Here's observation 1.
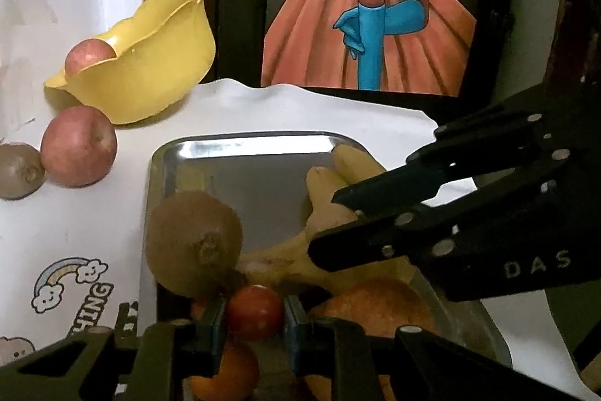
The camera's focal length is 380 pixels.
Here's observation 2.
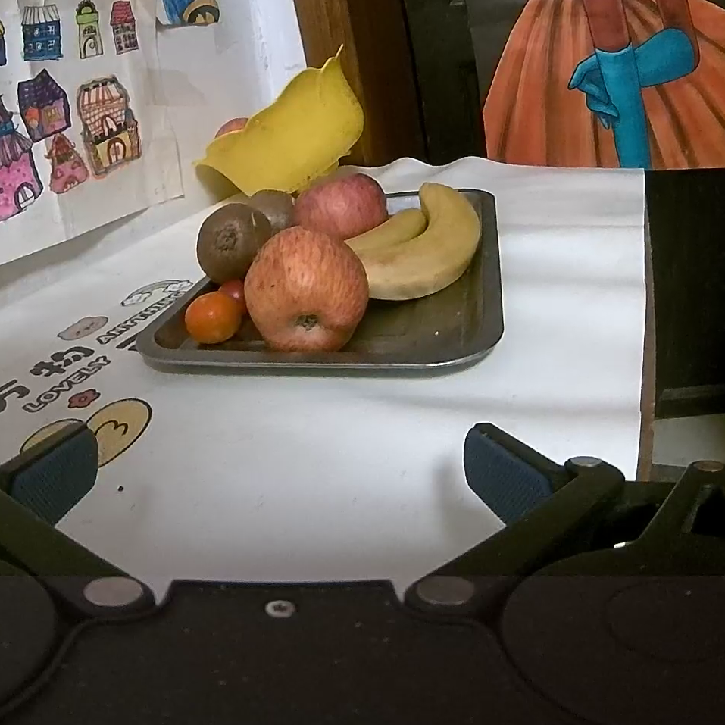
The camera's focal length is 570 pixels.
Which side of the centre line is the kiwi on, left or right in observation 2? Left
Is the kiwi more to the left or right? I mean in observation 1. Left
